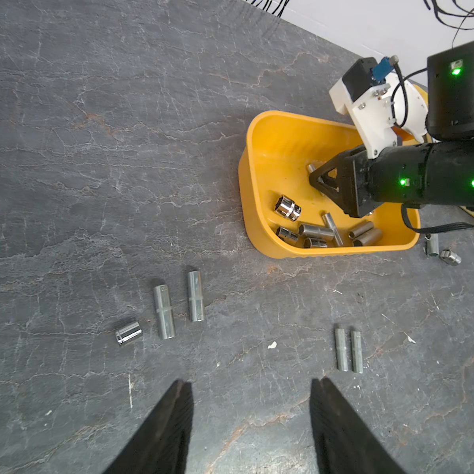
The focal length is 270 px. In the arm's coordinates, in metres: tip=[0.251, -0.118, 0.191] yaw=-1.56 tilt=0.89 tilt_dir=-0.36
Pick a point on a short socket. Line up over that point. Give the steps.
Short socket: at (288, 209)
Spot straight below the gripper: (173, 359)
Offset right in the picture ≈ 0.128 m
Offset up in the picture ≈ 0.164 m
Picture right, in the arm's axes = (cos(yaw), sin(yaw)) = (cos(-1.56), sin(-1.56)) = (0.011, -1.000)
Picture up, in the arm's axes = (-sin(yaw), cos(yaw)) = (1.000, 0.011)
Move = offset right · picture right + offset up · picture up = 0.128 · (0.011, -1.000) + 0.164 · (1.000, 0.011) = (0.165, -0.126) m
Goal = tip + move = (0.251, -0.118) + (0.165, -0.126) = (0.416, -0.244) m
Length of the move = √(0.165² + (-0.126)²) = 0.208 m
Lined up before moving (within 0.02 m)? 0.208 ≥ 0.02, so no
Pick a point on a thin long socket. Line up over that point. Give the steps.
Thin long socket: at (341, 349)
Spot straight below the gripper: (173, 359)
Offset right in the picture ≈ 0.196 m
Offset up in the picture ≈ 0.005 m
Picture right, in the arm's axes = (cos(yaw), sin(yaw)) = (cos(-1.56), sin(-1.56)) = (0.011, -1.000)
Picture up, in the arm's axes = (-sin(yaw), cos(yaw)) = (1.000, 0.011)
Move = offset right · picture right + offset up · picture up = 0.196 · (0.011, -1.000) + 0.005 · (1.000, 0.011) = (0.007, -0.196) m
Goal = tip + move = (0.251, -0.118) + (0.007, -0.196) = (0.258, -0.314) m
Length of the move = √(0.007² + (-0.196)²) = 0.196 m
Lined up before moving (within 0.02 m)? 0.196 ≥ 0.02, so no
